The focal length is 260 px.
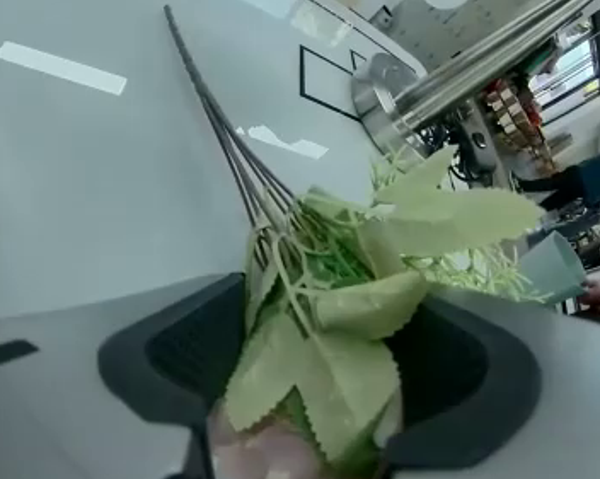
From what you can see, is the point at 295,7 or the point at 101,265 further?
the point at 295,7

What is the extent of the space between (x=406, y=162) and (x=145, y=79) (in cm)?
21.5

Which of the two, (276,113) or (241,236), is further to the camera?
(276,113)

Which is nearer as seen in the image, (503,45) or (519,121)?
(503,45)

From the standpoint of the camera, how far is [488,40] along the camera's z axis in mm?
141

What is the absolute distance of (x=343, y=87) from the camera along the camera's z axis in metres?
0.210

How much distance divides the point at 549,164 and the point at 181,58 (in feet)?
24.329

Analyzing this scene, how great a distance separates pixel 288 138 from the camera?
165mm

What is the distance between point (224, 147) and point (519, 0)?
11.822ft

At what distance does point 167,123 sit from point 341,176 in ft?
0.403

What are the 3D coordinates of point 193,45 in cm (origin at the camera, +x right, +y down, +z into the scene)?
(-7.8, -12.6, 13.5)

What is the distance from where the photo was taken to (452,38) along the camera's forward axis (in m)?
2.053

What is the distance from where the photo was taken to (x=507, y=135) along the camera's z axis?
2558 mm

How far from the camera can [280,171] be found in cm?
15.7

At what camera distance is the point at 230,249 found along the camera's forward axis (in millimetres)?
134

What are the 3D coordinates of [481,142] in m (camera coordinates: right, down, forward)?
(0.170, -0.080, 0.192)

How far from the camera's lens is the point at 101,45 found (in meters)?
0.101
